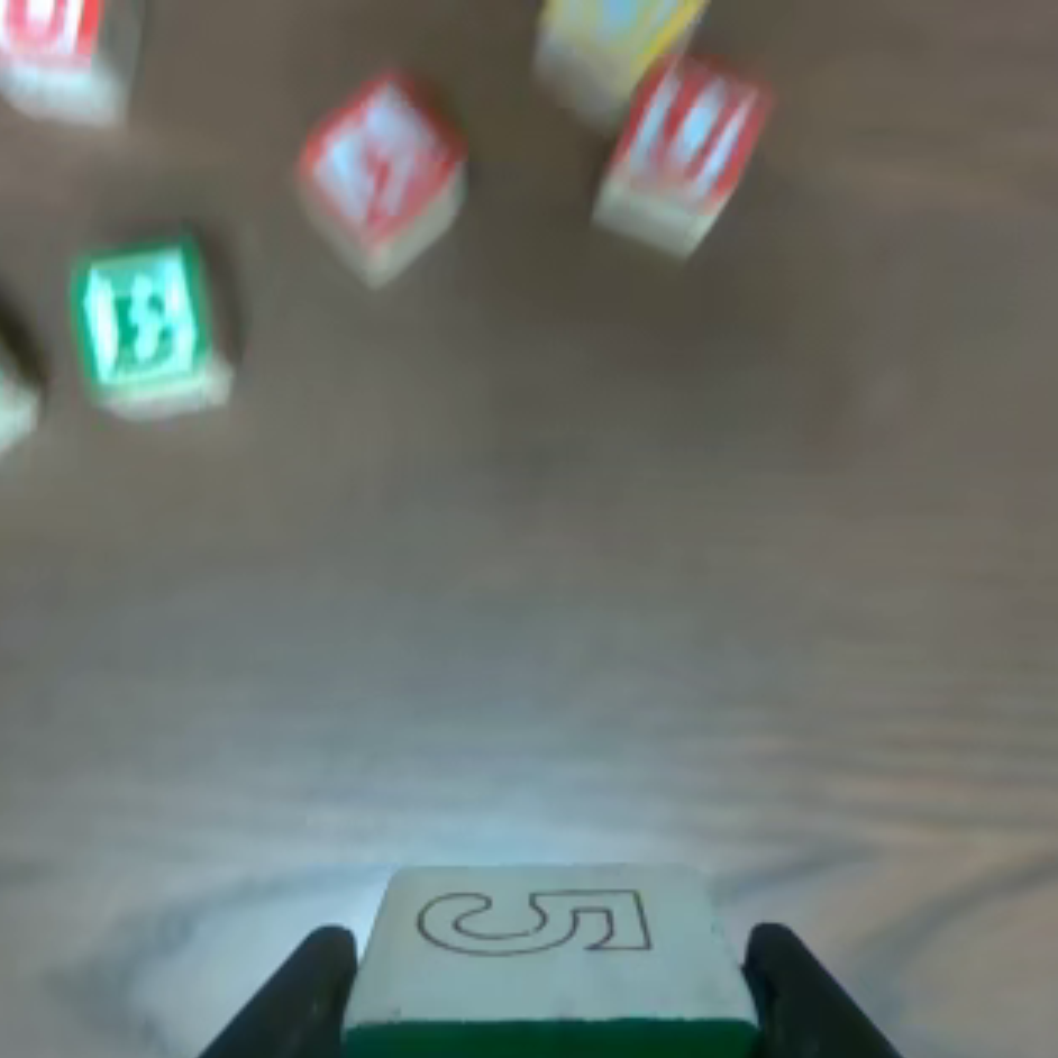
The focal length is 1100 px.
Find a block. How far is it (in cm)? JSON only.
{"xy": [547, 1015], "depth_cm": 7.4}
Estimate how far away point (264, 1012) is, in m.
0.077
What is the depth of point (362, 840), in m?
0.296
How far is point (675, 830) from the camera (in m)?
0.301
